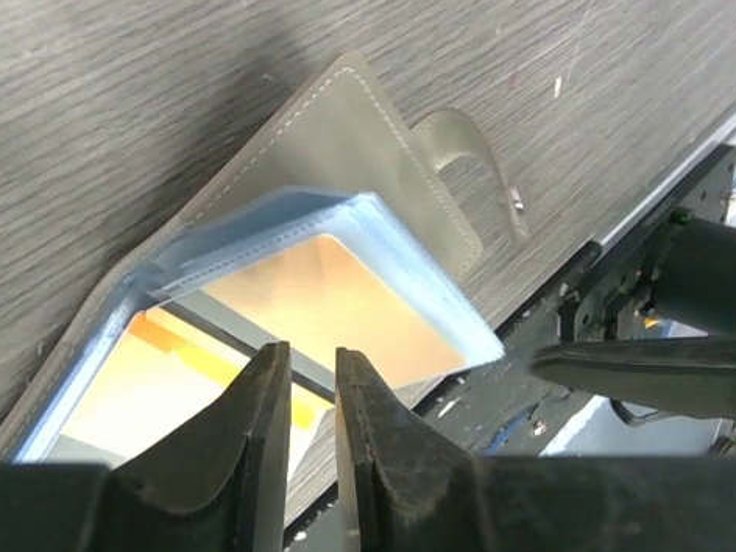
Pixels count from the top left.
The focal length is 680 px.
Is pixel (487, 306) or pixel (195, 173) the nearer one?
Pixel (195, 173).
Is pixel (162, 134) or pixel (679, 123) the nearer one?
Pixel (162, 134).
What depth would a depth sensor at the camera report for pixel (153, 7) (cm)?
15.0 centimeters.
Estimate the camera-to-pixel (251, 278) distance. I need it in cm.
16.2 centimeters.
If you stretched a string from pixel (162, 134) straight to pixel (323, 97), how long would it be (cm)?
4.1 centimeters.
